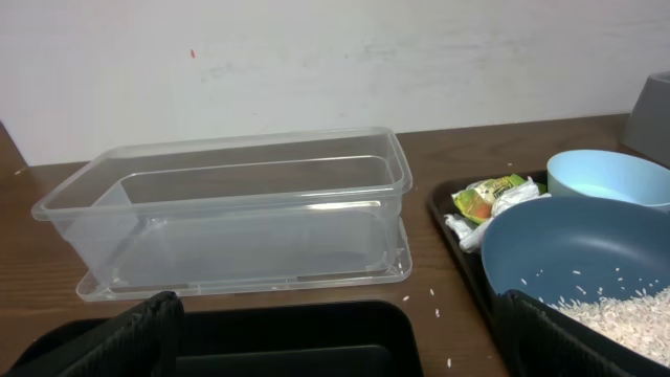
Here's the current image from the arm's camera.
Relative to my fingers, the rice at (631, 320) is on my right.
As shown by the wrist cam, the gripper reaches the rice at (631, 320) in aim by moving down.
The rice at (631, 320) lies at roughly 255 mm from the camera.
